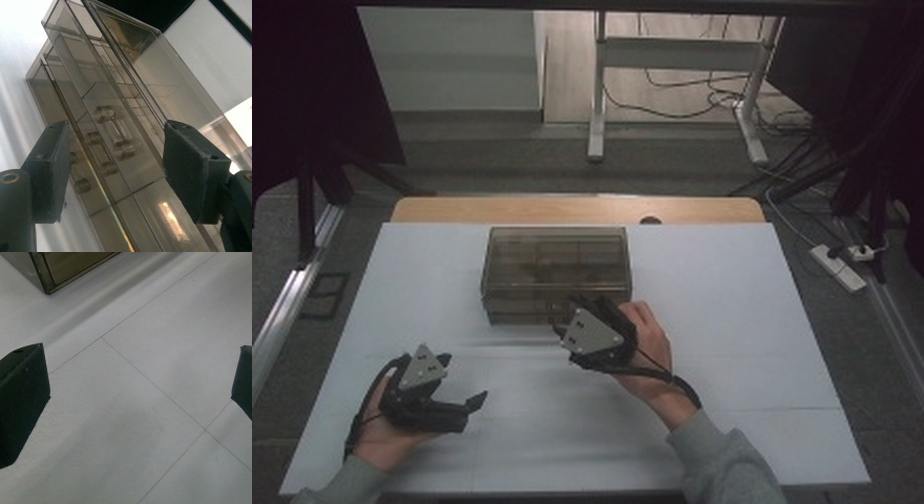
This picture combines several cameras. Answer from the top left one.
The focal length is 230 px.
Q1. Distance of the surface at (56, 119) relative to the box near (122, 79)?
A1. 3.1in

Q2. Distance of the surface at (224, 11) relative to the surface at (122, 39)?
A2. 41.2in

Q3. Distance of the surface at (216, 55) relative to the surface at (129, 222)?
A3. 67.1in

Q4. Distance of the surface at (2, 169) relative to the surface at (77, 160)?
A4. 2.3in

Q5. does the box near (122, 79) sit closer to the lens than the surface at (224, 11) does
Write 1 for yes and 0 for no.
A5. 1

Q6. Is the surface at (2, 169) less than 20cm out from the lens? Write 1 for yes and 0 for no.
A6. 1

